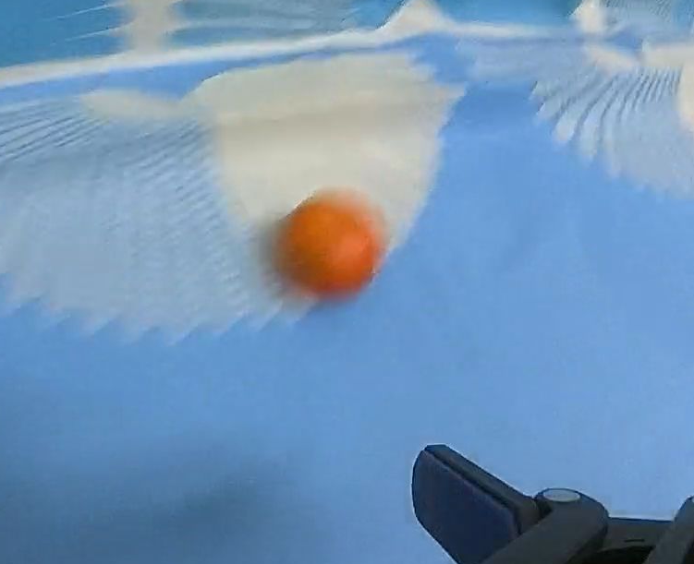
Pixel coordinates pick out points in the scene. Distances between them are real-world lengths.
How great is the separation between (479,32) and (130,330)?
267 mm

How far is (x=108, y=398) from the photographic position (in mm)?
223

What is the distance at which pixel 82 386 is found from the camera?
0.22 m

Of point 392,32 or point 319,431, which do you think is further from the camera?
point 392,32

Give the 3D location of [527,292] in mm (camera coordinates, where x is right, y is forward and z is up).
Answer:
(79, 294, -4)

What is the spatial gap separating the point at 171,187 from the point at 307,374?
0.313 ft

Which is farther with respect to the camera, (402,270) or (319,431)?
(402,270)

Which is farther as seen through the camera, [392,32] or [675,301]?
[392,32]

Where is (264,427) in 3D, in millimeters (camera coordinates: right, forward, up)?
(-28, 234, -51)

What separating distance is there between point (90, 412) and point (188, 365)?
39 mm

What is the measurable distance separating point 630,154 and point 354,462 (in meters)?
0.24

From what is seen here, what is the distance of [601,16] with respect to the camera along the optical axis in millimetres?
428

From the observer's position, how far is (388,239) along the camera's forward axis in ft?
0.95

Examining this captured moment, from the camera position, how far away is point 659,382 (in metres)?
0.29

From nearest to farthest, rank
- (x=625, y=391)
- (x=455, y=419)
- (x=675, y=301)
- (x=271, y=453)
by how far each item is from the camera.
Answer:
(x=271, y=453) < (x=455, y=419) < (x=625, y=391) < (x=675, y=301)

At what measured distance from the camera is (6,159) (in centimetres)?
25.8

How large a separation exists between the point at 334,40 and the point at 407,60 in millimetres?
40

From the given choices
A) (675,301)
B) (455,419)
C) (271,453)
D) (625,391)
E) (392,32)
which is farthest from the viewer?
(392,32)

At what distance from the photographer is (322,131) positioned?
0.31 meters

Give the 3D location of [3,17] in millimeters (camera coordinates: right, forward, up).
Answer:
(-144, 256, 118)

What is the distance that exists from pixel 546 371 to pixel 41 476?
199 millimetres

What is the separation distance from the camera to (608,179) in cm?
34.8

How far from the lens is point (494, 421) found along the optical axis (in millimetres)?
258
